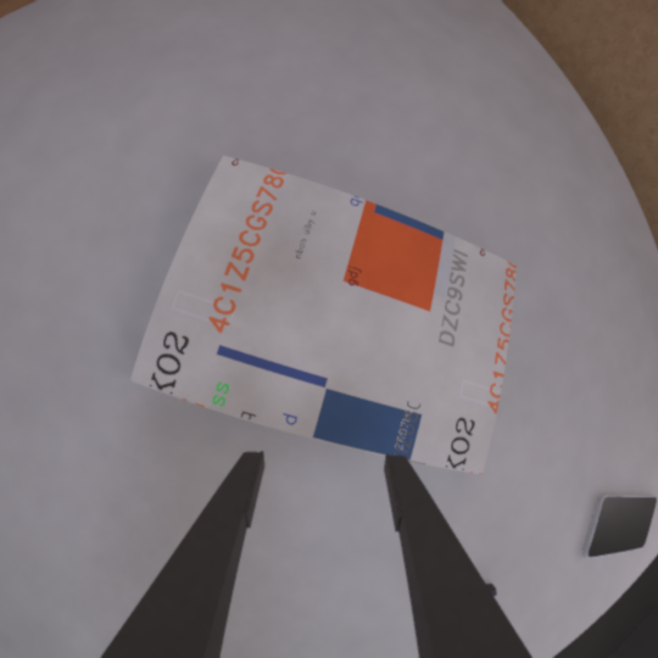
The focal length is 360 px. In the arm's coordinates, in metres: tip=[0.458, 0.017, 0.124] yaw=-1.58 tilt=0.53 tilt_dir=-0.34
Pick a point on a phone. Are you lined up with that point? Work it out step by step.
Phone: at (619, 524)
Spot straight below the gripper: (295, 431)
Gap right in the picture ≈ 0.339 m
Gap up in the picture ≈ -0.128 m
Picture right, in the arm's axes = (cos(yaw), sin(yaw)) = (cos(-1.58), sin(-1.58)) = (-0.009, -1.000)
Picture up, in the arm's axes = (-sin(yaw), cos(yaw)) = (1.000, -0.009)
Move = gap right · picture right + gap up · picture up = 0.339 · (-0.009, -1.000) + (-0.128) · (1.000, -0.009) = (-0.131, -0.338) m
Target = tip + move = (0.458, 0.017) + (-0.131, -0.338) = (0.327, -0.321) m
Length of the move = √((-0.131)² + (-0.338)²) = 0.362 m
Lined up (within 0.02 m)? 0.362 ≥ 0.02, so no
